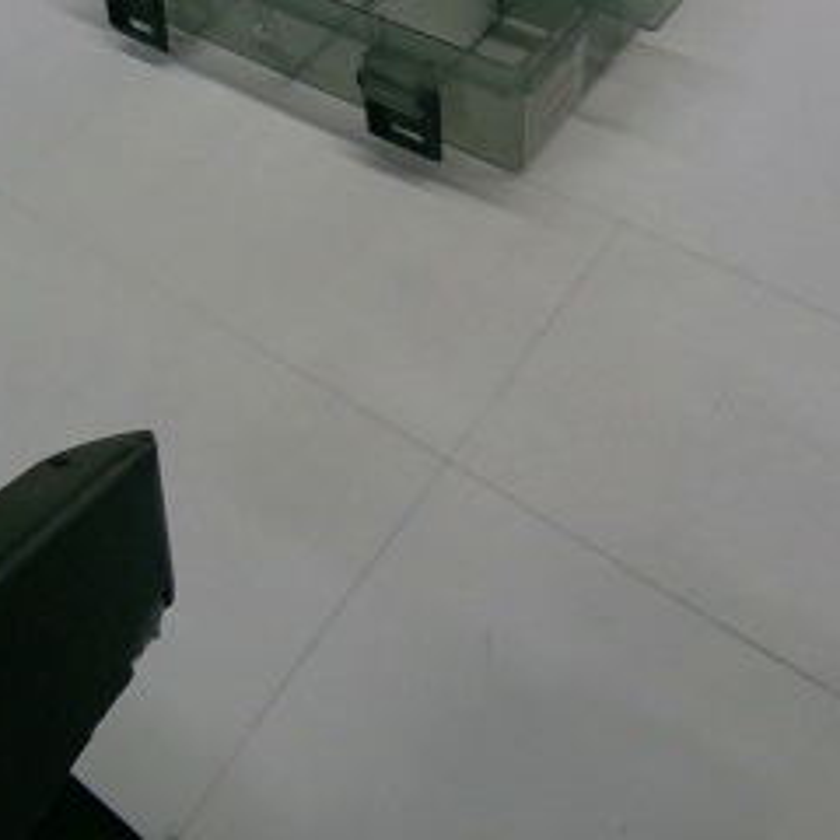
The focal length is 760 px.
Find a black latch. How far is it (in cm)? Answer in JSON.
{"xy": [397, 82], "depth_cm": 22.1}
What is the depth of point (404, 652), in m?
0.178
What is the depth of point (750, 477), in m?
0.192
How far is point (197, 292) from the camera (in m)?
0.230
